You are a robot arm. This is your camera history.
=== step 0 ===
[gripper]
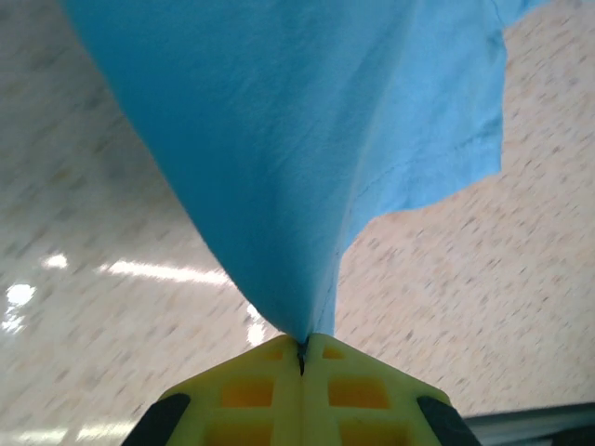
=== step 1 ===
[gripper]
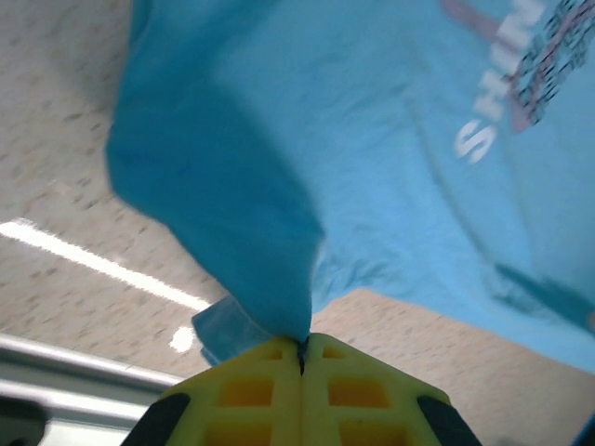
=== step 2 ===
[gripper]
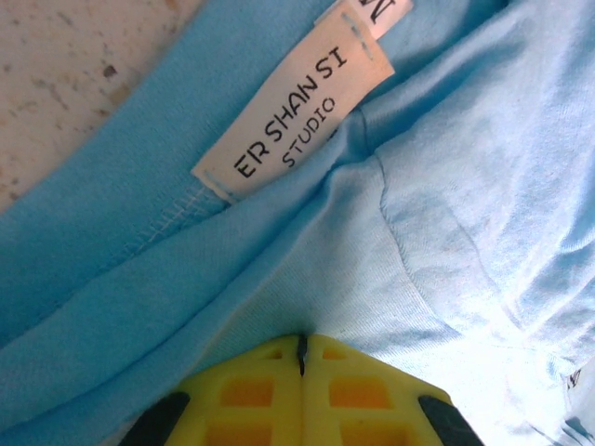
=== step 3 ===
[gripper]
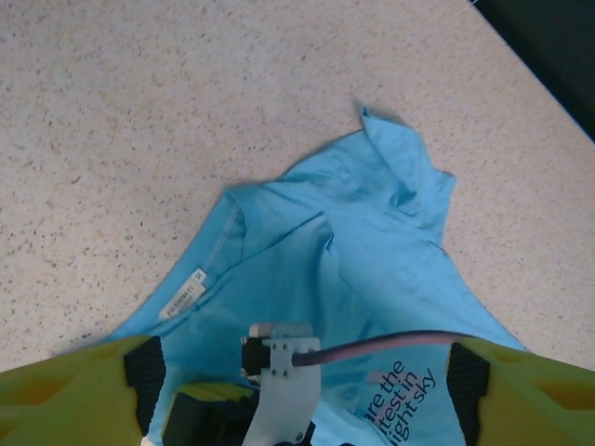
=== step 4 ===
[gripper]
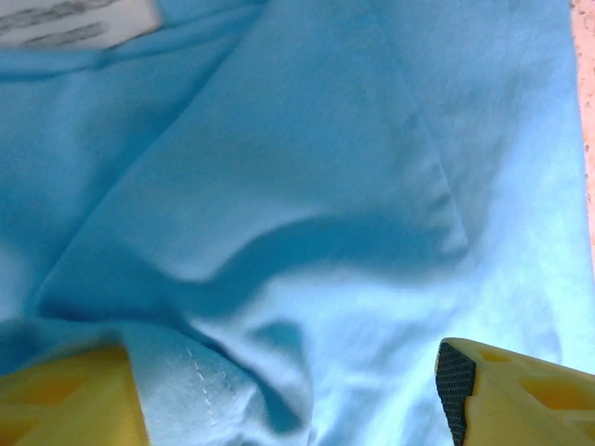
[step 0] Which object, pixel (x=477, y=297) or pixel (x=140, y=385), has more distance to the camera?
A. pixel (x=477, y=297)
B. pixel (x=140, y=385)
A
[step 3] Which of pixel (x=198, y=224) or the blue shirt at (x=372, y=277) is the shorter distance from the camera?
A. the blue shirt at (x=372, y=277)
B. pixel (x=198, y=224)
B
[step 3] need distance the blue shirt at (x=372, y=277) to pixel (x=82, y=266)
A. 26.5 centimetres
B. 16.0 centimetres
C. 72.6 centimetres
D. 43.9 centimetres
A
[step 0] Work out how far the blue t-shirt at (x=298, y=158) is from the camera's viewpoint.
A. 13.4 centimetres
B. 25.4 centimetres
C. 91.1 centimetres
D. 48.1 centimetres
A
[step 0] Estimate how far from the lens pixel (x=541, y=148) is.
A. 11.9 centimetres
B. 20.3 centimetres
B
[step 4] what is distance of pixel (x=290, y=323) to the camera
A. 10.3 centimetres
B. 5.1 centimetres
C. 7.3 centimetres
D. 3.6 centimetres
A
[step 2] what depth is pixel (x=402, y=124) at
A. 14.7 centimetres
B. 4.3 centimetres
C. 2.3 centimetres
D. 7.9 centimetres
D
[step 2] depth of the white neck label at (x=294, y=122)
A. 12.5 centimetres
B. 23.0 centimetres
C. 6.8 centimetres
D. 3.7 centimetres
C
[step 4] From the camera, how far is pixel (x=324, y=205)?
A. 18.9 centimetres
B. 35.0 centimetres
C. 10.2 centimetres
C
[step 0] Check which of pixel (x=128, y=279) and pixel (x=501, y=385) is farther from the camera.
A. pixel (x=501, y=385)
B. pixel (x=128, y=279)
A
